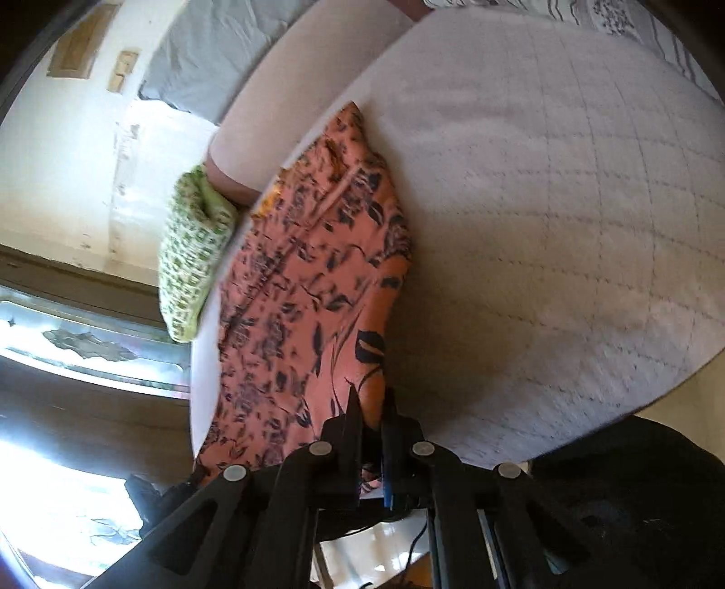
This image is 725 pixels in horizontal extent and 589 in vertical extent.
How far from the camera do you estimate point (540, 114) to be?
0.14 metres

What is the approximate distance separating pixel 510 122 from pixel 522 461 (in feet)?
0.80

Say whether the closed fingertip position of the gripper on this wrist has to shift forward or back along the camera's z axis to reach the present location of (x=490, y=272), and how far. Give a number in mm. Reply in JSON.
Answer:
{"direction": "forward", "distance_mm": 36}

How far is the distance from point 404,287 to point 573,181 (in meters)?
0.15

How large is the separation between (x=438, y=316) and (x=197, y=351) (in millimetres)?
917

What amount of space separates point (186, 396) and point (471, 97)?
145.6cm

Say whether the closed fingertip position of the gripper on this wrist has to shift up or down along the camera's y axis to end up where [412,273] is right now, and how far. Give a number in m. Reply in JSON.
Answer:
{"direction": "up", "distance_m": 0.070}

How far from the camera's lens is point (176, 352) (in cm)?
116.6

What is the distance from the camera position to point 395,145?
262 mm

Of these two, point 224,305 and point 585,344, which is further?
point 224,305

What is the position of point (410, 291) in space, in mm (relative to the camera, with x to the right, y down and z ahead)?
(33, -19, 213)

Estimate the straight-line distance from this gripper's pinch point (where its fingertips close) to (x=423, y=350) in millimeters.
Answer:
76

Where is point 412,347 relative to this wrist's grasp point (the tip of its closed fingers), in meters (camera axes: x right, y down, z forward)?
(0.032, -0.014, 0.072)

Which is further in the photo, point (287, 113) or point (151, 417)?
point (151, 417)

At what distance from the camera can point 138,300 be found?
1103 millimetres

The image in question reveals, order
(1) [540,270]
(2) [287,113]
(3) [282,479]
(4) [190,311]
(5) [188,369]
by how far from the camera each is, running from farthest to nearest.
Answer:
(5) [188,369]
(4) [190,311]
(2) [287,113]
(1) [540,270]
(3) [282,479]

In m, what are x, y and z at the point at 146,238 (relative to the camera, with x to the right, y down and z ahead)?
(-1.121, -0.395, 1.041)

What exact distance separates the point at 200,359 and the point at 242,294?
0.45m

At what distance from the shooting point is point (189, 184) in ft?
2.39

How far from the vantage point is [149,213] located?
0.94m

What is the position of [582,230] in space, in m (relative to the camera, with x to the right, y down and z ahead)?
(0.123, -0.049, 0.120)

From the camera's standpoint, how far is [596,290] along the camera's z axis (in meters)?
0.11

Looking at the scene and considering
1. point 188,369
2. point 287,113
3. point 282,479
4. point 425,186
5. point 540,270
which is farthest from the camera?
point 188,369

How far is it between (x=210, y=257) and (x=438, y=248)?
2.452 feet

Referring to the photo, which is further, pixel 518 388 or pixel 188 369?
pixel 188 369

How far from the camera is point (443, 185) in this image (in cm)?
20.6

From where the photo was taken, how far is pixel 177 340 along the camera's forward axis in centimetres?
83.8
